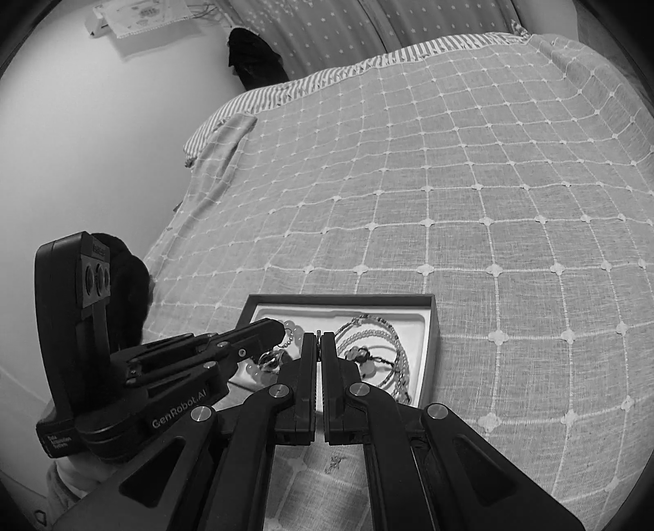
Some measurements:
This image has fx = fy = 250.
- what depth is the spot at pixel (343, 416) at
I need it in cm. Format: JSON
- {"result_cm": 7}
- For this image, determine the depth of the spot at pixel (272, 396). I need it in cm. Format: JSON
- {"result_cm": 8}
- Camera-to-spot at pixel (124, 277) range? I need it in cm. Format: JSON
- {"result_cm": 45}
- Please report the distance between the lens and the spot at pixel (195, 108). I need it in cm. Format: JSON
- {"result_cm": 158}
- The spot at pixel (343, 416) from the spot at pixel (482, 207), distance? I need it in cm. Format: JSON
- {"result_cm": 29}
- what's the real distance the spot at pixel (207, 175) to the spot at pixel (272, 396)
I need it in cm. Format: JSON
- {"result_cm": 90}
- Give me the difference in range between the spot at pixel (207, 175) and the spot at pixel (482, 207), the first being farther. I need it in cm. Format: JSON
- {"result_cm": 53}
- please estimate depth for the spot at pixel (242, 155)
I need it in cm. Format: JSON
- {"result_cm": 76}
